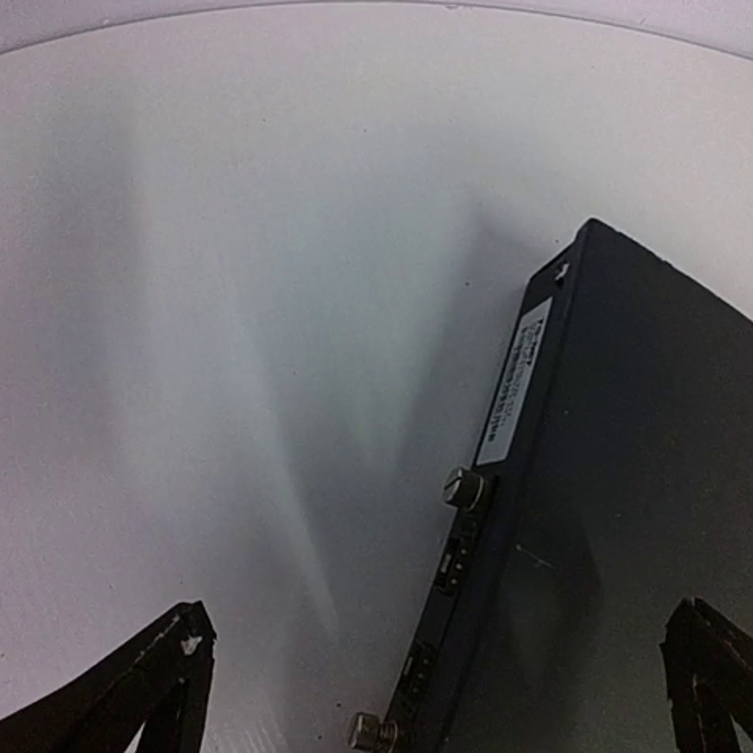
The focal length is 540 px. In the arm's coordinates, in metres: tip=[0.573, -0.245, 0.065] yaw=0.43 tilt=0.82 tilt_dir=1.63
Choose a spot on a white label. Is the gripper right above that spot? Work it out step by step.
White label: at (494, 432)
Where the gripper would land: (373, 608)
Offset right in the image ~ 0.030 m
Offset up in the image ~ 0.050 m
Image right, in the arm's axes = (cos(yaw), sin(yaw)) = (cos(0.43), sin(0.43)) = (0.909, 0.417)
Image up, in the arm's axes = (-sin(yaw), cos(yaw)) = (-0.417, 0.909)
Move = offset right * image right + offset up * image up = 0.030 * (0.909, 0.417) + 0.050 * (-0.417, 0.909) = (0.006, 0.058) m
Goal = tip + move = (0.573, -0.245) + (0.006, 0.058) = (0.579, -0.187) m
Distance to move = sqrt(0.006**2 + 0.058**2) = 0.058 m
Lined up (within 0.02 m)? 0.058 >= 0.02, so no
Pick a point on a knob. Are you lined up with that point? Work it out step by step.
Knob: at (466, 487)
Where the gripper would land: (373, 608)
Offset right in the image ~ 0.018 m
Offset up in the image ~ 0.034 m
Image right, in the arm's axes = (cos(yaw), sin(yaw)) = (cos(0.43), sin(0.43)) = (0.909, 0.417)
Image up, in the arm's axes = (-sin(yaw), cos(yaw)) = (-0.417, 0.909)
Move = offset right * image right + offset up * image up = 0.018 * (0.909, 0.417) + 0.034 * (-0.417, 0.909) = (0.002, 0.038) m
Goal = tip + move = (0.573, -0.245) + (0.002, 0.038) = (0.575, -0.207) m
Distance to move = sqrt(0.002**2 + 0.038**2) = 0.038 m
Lined up (within 0.02 m)? 0.038 >= 0.02, so no
